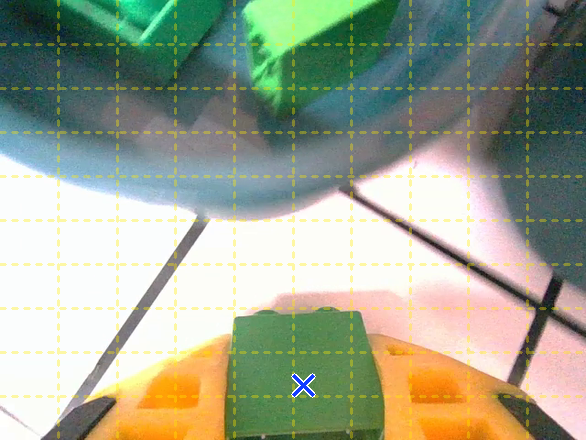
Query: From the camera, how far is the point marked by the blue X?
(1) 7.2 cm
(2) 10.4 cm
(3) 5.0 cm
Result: 1
